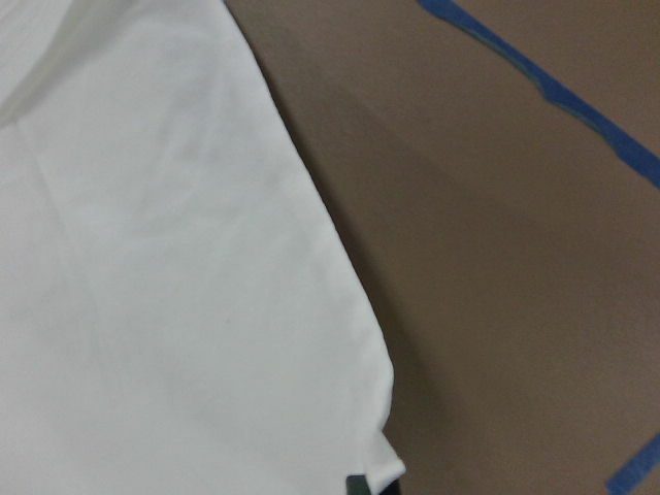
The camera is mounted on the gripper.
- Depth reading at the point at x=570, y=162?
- 21.0 centimeters
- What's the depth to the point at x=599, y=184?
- 20.9 centimeters
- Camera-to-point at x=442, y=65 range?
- 21.8 centimeters
